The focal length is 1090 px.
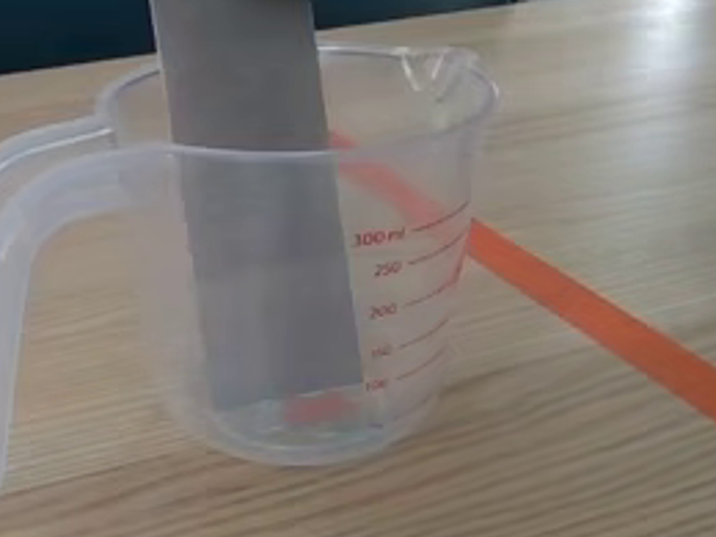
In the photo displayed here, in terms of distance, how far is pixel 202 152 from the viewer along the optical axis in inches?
8.41

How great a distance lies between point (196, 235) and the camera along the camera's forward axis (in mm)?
225

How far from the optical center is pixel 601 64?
60.9 centimetres

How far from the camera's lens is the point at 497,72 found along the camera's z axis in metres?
0.59

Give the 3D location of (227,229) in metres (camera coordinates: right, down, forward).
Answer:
(-0.027, -0.008, 0.221)

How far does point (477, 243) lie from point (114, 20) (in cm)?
39.3

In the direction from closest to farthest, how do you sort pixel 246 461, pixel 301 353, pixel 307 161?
pixel 307 161 → pixel 301 353 → pixel 246 461

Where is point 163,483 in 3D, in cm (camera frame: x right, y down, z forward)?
(-4.7, 5.2, 25.9)

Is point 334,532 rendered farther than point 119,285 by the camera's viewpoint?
No

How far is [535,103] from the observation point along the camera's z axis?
54.6 centimetres

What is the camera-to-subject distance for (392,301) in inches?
9.40

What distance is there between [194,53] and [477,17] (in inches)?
18.33

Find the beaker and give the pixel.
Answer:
[386, 276]

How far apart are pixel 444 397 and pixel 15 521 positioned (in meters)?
0.12

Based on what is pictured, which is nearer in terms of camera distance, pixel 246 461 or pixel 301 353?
pixel 301 353

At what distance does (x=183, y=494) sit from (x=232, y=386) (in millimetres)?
30

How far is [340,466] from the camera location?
0.27 metres

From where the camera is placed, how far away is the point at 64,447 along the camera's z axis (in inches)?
10.68
